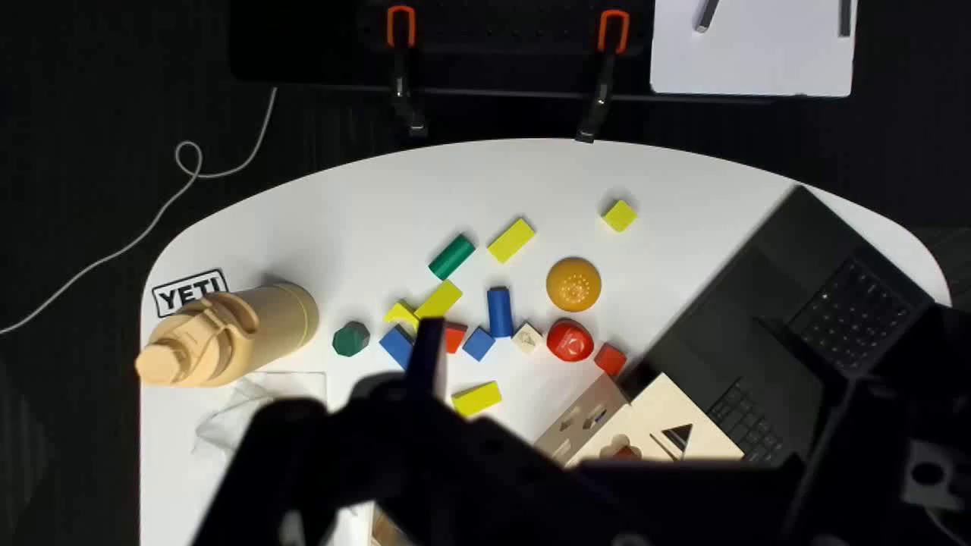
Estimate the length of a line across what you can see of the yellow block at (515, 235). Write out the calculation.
Actual span ≈ 5.9 cm
Edge pixels: (494, 255), (528, 225)
Apparent span = √((528 - 494)² + (255 - 225)²) = 45 px
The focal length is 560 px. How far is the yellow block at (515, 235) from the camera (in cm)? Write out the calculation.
Depth = focal length · actual span / apparent span = 560 · 5.9 / 45 = 73.4 cm
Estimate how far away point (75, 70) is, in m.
1.63
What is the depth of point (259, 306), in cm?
62.2
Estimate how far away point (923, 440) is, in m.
0.11
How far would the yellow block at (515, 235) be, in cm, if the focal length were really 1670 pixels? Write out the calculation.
Depth = focal length · actual span / apparent span = 1670 · 5.9 / 45 = 219.0 cm
